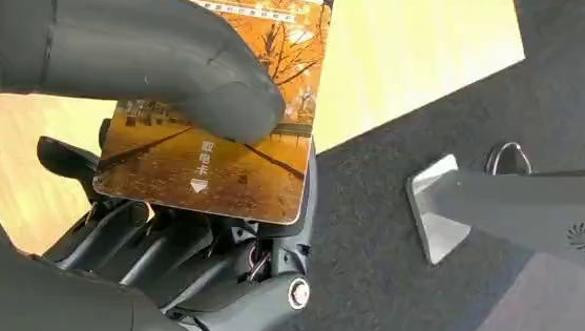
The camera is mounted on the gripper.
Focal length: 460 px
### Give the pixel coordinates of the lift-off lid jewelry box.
Lift-off lid jewelry box not found

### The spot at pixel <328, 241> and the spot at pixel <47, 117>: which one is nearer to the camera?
spot at pixel <47, 117>

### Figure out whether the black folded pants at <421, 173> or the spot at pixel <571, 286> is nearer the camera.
Black folded pants not visible

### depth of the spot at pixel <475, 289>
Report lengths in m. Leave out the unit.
1.74

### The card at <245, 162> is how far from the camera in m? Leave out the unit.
0.12

